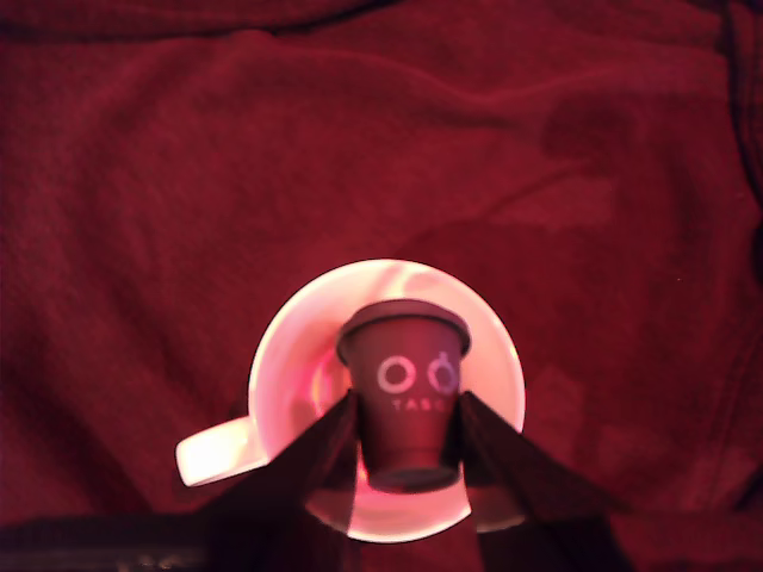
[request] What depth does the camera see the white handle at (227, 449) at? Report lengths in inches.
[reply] about 6.4 in
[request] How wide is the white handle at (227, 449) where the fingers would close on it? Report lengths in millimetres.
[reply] about 15 mm
